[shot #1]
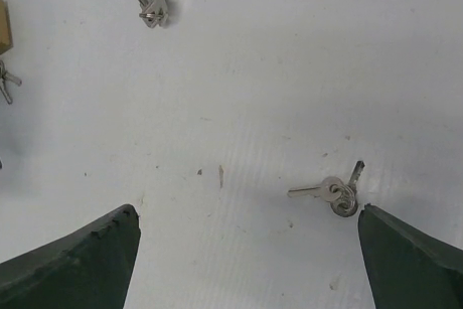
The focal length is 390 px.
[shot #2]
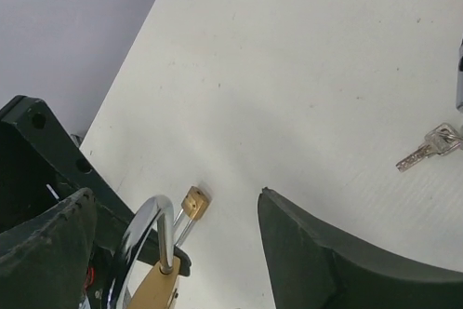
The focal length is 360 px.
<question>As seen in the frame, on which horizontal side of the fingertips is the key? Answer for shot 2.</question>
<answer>right</answer>
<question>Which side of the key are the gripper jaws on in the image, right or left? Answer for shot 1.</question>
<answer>left</answer>
